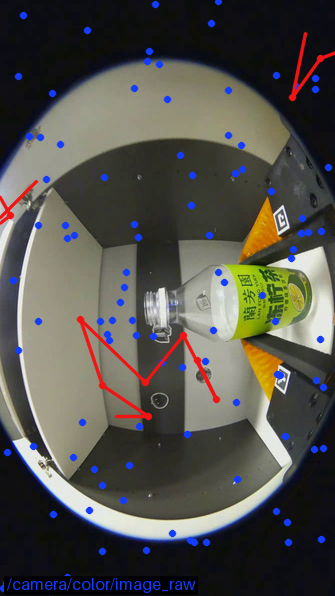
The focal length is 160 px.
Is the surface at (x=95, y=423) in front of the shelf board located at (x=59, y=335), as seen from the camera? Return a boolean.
False
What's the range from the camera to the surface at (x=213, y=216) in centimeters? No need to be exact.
29 centimetres.
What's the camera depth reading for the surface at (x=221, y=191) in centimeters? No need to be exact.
21 centimetres.
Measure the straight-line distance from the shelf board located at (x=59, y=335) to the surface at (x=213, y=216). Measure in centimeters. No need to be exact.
40 centimetres.
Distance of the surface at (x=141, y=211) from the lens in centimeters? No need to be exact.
27 centimetres.
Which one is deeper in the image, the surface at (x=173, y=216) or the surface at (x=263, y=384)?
The surface at (x=173, y=216).
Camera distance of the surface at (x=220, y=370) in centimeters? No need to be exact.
33 centimetres.
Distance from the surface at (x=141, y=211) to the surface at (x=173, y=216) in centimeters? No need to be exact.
7 centimetres.
